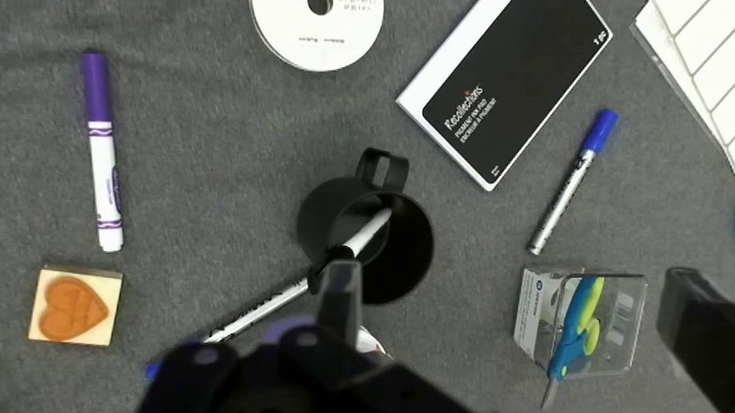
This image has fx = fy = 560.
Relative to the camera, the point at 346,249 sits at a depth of 0.381 m.
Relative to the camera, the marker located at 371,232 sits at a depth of 0.412 m.
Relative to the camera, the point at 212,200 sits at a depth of 0.447 m.
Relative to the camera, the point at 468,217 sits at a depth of 0.523 m.
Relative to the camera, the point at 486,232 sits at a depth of 0.533 m.
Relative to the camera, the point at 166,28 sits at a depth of 0.418 m.
